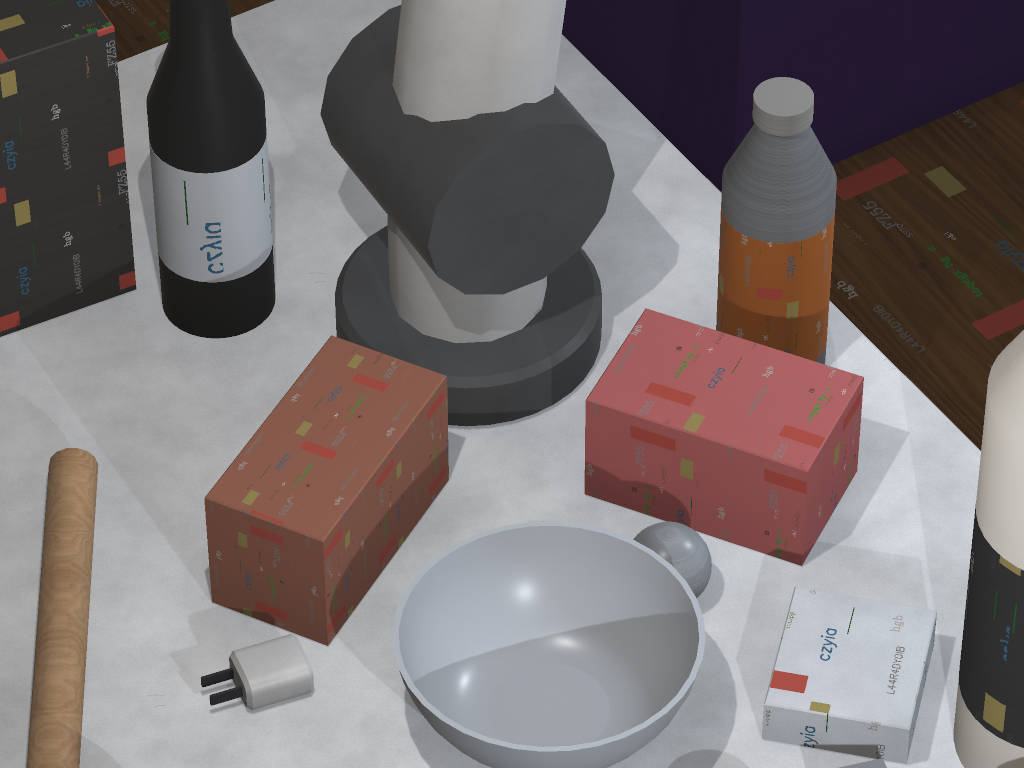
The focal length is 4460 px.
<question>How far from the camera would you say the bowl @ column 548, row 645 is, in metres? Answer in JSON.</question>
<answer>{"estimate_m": 2.17}</answer>
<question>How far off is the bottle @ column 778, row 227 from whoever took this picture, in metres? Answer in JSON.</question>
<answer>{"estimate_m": 2.22}</answer>
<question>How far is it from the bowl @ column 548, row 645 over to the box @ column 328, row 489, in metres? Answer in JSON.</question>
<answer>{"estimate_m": 0.13}</answer>
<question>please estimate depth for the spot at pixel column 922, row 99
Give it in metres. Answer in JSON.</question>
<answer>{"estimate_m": 3.60}</answer>
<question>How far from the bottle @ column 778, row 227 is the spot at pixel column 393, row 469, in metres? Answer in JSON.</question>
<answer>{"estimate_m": 0.23}</answer>
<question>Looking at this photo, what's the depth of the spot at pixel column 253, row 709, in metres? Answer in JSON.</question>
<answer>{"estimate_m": 2.14}</answer>
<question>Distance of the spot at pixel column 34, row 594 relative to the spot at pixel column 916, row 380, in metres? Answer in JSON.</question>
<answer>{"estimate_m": 1.33}</answer>
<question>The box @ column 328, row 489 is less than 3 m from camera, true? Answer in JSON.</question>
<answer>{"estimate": true}</answer>
